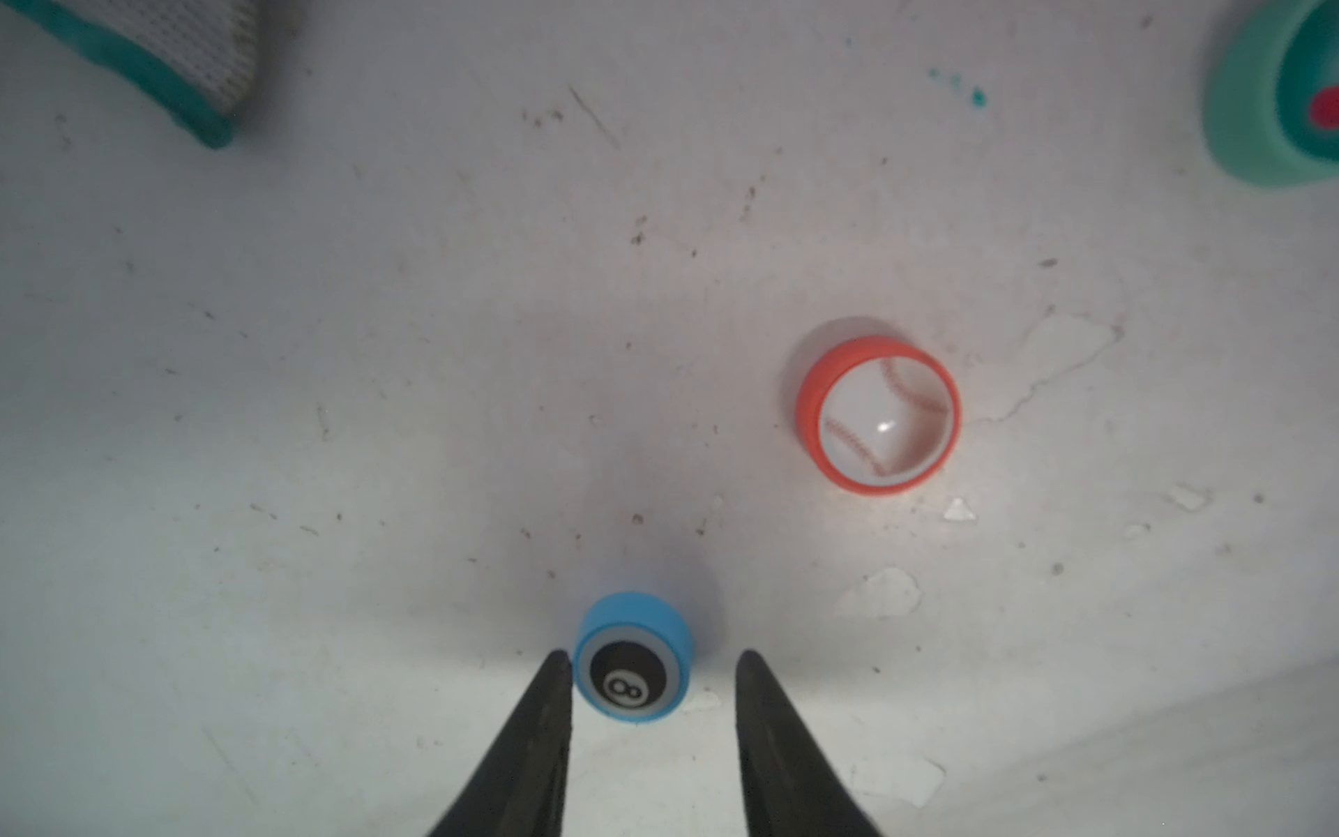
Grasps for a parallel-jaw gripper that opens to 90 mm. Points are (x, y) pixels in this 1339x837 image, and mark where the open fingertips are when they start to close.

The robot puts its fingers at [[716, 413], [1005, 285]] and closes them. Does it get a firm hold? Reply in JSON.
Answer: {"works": false, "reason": "slips"}

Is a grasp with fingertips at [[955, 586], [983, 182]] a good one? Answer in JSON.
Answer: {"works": false, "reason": "slips"}

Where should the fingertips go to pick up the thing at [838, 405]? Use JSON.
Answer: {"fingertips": [[779, 508], [979, 306]]}

